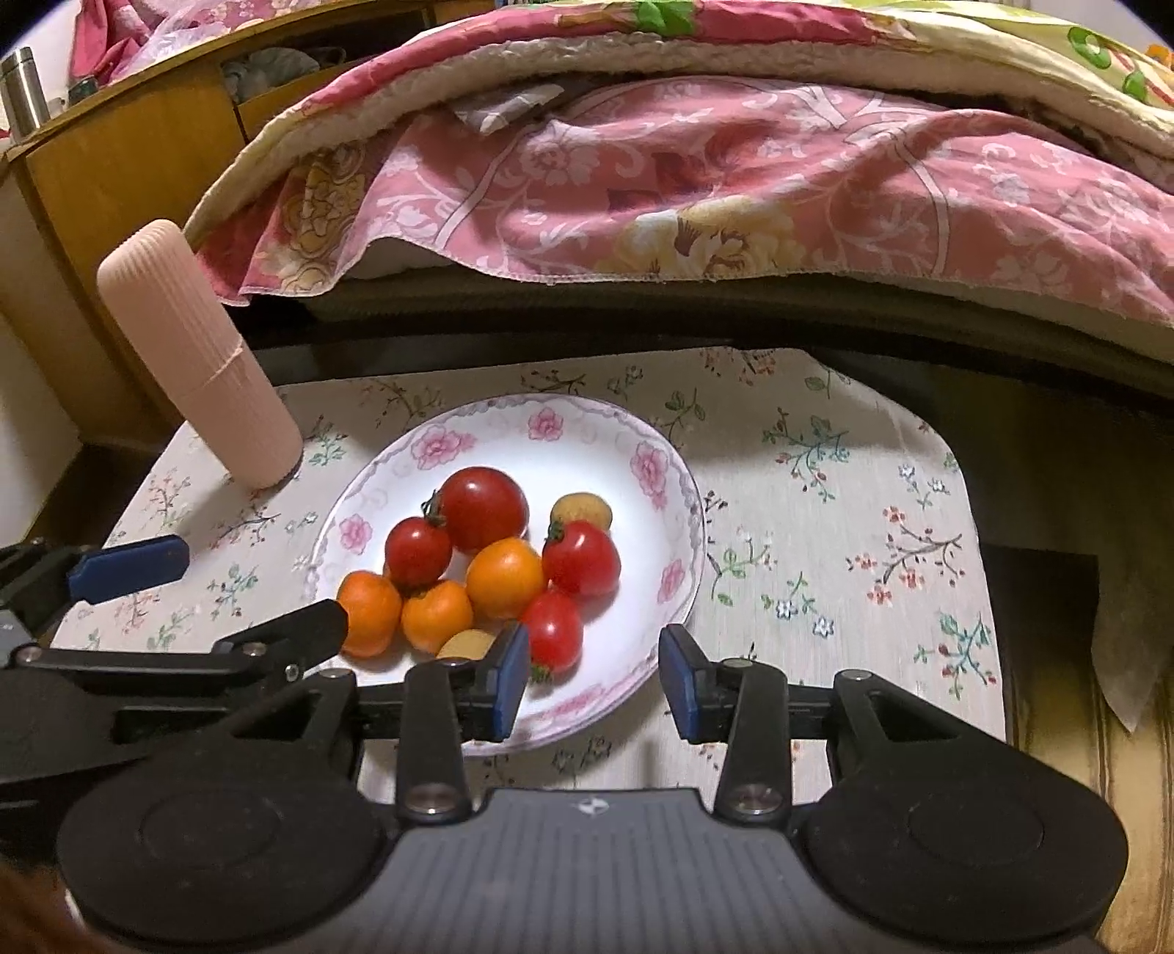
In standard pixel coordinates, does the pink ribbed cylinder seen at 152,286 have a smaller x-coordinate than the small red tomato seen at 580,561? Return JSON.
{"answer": "yes"}
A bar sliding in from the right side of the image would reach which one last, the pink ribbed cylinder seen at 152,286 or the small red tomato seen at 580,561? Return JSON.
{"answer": "the pink ribbed cylinder"}
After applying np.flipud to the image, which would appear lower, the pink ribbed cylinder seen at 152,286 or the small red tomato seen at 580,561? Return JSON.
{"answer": "the pink ribbed cylinder"}
